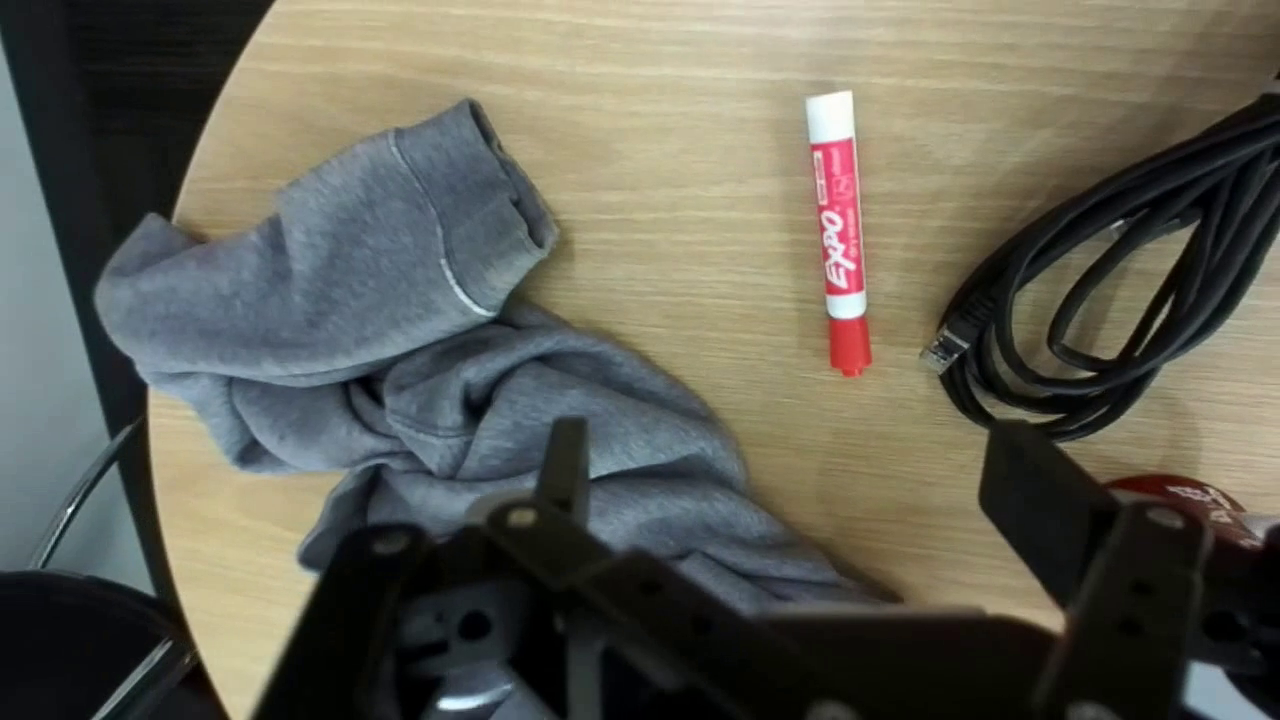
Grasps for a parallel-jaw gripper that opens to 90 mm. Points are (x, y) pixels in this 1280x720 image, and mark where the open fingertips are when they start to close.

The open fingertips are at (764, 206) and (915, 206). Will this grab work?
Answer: Yes

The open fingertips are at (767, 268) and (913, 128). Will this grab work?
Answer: Yes

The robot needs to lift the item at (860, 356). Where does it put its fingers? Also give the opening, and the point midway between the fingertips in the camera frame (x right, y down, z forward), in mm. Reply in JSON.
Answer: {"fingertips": [[796, 245], [886, 234]], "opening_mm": 37, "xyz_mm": [83, -52, 314]}

